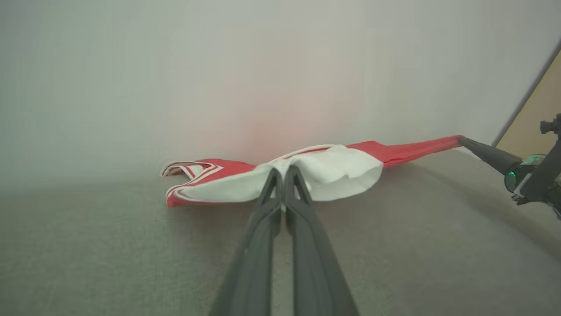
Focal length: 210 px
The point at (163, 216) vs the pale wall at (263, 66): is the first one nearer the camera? Yep
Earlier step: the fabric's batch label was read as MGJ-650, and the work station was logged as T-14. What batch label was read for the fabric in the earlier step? The batch label was read as MGJ-650.
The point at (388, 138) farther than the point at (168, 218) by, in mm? 456
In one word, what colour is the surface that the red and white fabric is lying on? Grey
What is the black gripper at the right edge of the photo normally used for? Gripping and holding things
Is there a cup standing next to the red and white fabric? No, there isn't a cup.
